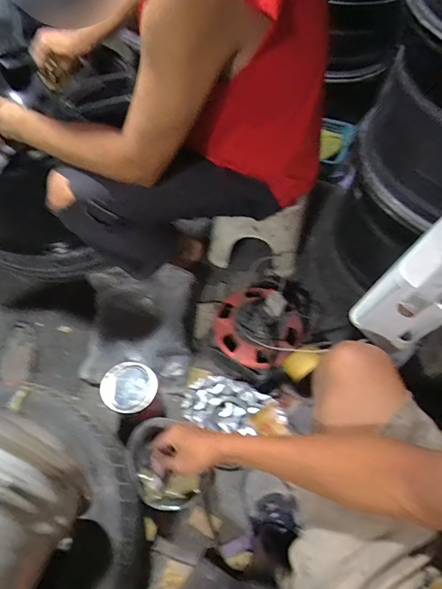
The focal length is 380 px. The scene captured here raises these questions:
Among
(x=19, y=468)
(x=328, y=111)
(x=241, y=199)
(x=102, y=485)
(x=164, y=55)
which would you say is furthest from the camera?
(x=328, y=111)

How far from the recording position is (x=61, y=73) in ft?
2.830

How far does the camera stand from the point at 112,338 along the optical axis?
861 millimetres

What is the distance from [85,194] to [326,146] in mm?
920

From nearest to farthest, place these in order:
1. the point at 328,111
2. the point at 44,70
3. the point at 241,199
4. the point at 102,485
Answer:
the point at 102,485 → the point at 241,199 → the point at 44,70 → the point at 328,111

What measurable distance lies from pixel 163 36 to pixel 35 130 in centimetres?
27.2

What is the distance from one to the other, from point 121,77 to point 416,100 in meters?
0.568

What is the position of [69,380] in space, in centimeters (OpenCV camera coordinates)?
(-35.2, 20.0, 87.4)

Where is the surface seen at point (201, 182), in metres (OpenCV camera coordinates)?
(-0.038, -0.215, 0.722)

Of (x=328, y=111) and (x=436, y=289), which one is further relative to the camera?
(x=328, y=111)

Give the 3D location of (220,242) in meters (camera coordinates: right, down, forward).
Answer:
(-0.001, -0.135, 0.973)

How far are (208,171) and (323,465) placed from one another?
517 mm

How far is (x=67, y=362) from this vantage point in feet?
2.948

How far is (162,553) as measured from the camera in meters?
0.711

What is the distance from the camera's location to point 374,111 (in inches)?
32.81

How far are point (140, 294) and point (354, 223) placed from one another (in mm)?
525

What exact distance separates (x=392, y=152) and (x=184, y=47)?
440mm

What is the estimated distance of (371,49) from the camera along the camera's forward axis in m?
0.892

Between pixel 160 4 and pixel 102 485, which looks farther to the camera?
pixel 102 485

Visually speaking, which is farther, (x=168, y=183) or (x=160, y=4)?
(x=168, y=183)

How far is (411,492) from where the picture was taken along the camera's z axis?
1.228 ft

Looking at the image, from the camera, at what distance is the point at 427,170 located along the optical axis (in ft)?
2.159

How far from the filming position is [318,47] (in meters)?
0.562
